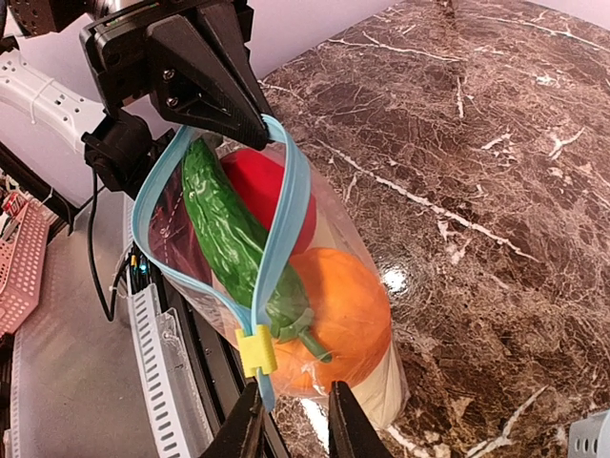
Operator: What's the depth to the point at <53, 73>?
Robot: 0.434 m
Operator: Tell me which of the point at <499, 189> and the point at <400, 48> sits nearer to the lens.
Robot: the point at <499, 189>
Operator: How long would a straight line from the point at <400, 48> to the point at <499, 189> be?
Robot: 0.314 m
